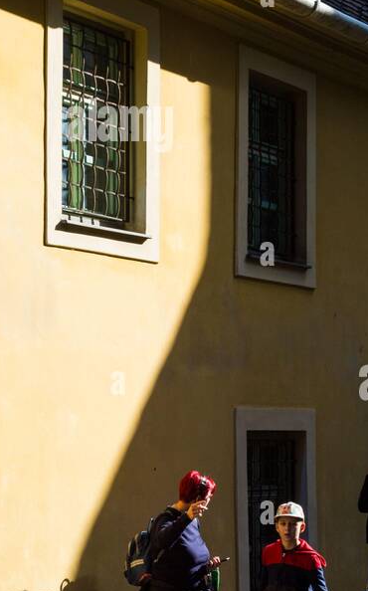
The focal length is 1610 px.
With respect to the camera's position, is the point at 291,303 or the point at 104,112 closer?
the point at 104,112

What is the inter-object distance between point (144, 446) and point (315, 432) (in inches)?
103

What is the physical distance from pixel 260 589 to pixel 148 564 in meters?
1.21

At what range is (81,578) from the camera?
10.5 metres

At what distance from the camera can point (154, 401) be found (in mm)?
11325

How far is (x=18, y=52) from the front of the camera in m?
10.1

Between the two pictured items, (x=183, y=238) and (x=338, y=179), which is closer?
(x=183, y=238)

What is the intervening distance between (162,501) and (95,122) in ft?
8.78

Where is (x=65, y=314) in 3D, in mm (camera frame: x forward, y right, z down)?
(10455, -770, 126)

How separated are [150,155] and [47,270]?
144cm

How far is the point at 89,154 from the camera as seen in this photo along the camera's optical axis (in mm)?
10965

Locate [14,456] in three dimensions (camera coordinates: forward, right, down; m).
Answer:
(9.95, -1.04, 0.98)

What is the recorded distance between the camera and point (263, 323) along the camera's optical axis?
41.7 ft

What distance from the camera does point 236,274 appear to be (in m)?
12.3

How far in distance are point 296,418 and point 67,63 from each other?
3.83 metres

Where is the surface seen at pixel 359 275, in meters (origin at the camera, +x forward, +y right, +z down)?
(14.16, 1.53, -0.18)

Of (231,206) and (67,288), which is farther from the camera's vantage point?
(231,206)

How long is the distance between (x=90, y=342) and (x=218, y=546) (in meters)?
2.12

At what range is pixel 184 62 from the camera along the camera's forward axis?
1180 cm

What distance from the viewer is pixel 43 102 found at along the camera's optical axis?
406 inches

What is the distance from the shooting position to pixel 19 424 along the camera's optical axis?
32.8 ft

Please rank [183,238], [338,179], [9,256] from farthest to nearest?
[338,179]
[183,238]
[9,256]

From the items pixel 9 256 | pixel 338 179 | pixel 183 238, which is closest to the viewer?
pixel 9 256
